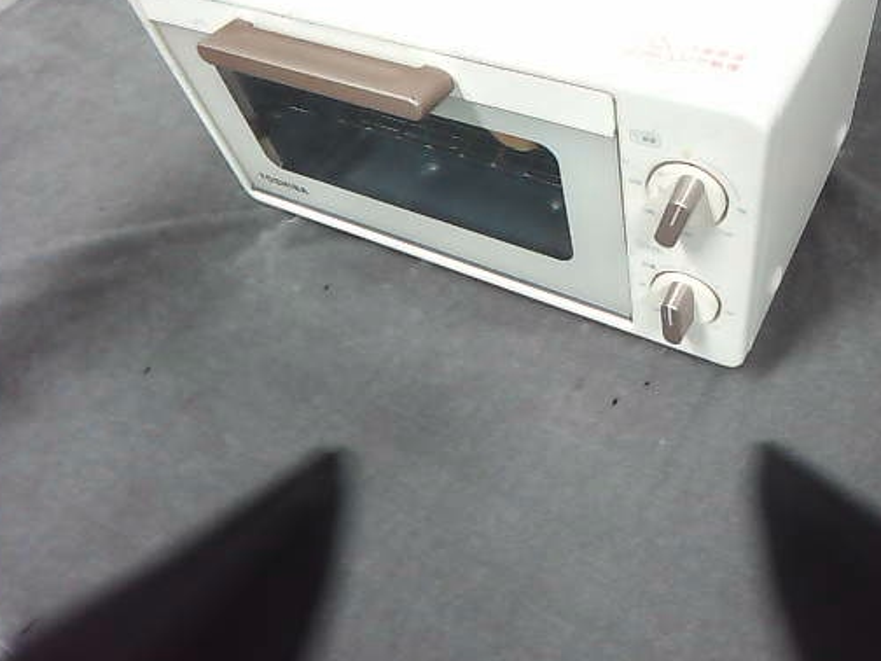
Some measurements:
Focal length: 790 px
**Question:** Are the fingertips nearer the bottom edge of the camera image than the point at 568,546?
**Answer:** No.

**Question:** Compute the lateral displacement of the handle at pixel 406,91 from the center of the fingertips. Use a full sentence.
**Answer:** The off-center distance of the handle at pixel 406,91 from the gripper centerline is 6.3 cm to the left.

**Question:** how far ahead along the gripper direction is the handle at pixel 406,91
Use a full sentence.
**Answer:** To be level with the handle at pixel 406,91, the gripper must still advance 25.0 cm.

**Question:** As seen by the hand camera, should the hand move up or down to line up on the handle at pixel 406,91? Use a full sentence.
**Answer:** To be aimed dead at the handle at pixel 406,91, I should move in my camera view up.

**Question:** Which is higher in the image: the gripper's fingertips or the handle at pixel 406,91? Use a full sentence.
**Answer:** The handle at pixel 406,91 is higher in the image.

